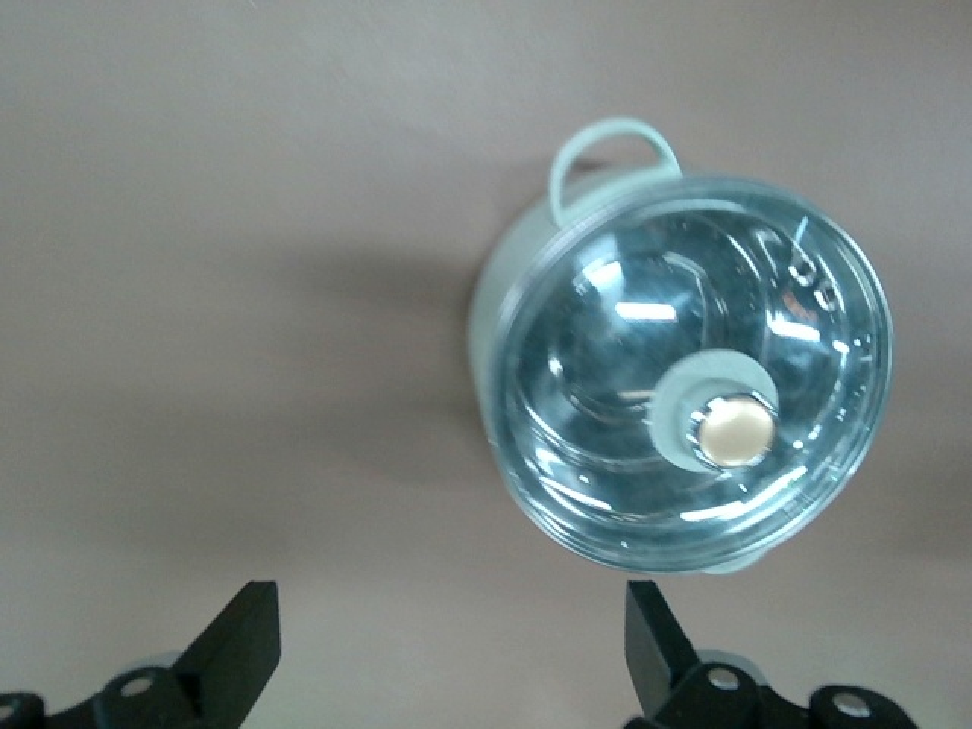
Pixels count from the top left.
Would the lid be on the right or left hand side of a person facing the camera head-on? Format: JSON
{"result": "left"}
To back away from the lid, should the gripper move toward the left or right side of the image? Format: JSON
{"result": "left"}
